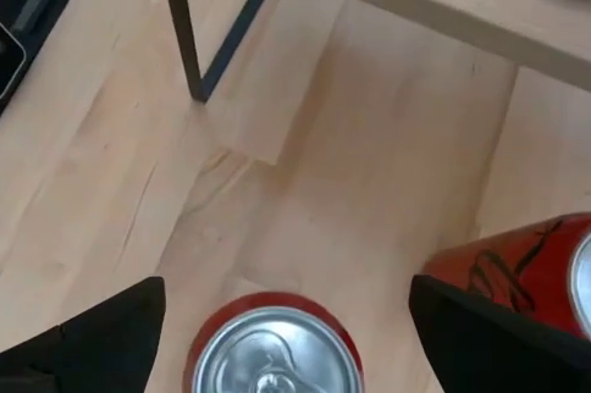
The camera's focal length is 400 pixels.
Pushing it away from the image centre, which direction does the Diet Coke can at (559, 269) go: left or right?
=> Right.
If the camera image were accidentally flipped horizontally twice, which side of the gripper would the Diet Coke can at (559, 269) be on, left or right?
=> Right.
